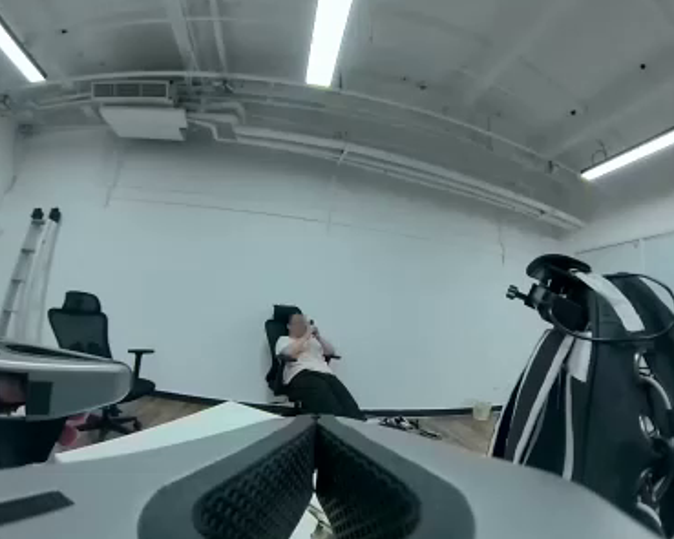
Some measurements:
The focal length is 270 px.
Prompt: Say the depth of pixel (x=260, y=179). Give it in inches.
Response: Roughly 114.9 in from the viewpoint.

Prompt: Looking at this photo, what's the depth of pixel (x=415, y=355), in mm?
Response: 3074 mm or so.

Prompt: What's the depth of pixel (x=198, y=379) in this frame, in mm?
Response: 2503 mm or so.

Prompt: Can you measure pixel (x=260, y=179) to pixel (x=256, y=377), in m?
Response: The distance is about 2.141 m.

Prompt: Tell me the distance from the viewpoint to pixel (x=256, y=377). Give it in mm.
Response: It's roughly 2644 mm from the lens.

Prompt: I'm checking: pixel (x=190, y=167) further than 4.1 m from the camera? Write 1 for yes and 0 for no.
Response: 0

